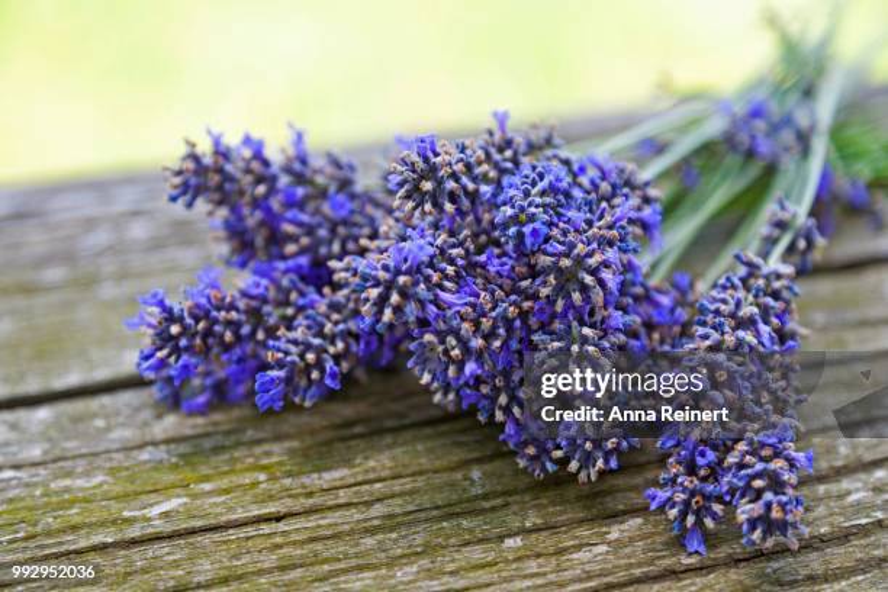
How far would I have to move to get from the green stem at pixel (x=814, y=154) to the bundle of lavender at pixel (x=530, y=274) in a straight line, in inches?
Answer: about 3.5 inches
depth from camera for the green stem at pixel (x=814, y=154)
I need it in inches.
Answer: about 11.4 inches
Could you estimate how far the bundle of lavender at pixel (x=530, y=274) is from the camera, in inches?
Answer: about 9.2 inches
